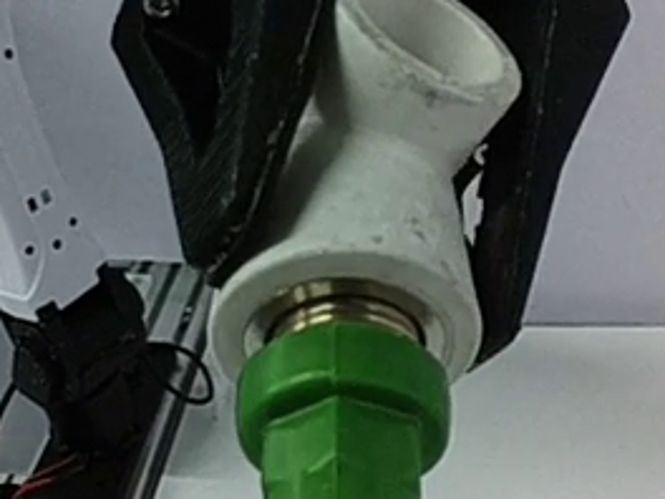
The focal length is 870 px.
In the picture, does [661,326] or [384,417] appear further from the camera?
[661,326]

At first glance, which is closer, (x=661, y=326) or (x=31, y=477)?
(x=31, y=477)

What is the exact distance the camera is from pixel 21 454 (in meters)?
0.62

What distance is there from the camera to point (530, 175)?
13.4cm

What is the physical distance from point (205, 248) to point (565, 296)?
0.64 m

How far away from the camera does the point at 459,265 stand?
0.11 metres

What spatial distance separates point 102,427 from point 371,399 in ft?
1.70

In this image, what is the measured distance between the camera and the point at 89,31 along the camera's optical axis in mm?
642

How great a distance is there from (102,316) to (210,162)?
1.416 ft

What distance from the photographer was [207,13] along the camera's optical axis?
0.15 m

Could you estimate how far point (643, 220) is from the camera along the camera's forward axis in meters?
0.66

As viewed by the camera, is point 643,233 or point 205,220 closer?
point 205,220

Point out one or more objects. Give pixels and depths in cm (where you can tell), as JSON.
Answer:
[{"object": "silvery threaded ring", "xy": [343, 303]}, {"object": "white fitting", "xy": [376, 182], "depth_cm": 11.2}]

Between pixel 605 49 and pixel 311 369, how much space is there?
9.1 cm

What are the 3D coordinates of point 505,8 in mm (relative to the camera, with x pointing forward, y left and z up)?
(157, -33, 45)

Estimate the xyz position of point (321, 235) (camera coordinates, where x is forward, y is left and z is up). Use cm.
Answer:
(10.6, 0.1, 0.2)

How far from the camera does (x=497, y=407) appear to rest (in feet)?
2.10

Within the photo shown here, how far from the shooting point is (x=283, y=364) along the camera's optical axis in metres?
0.10
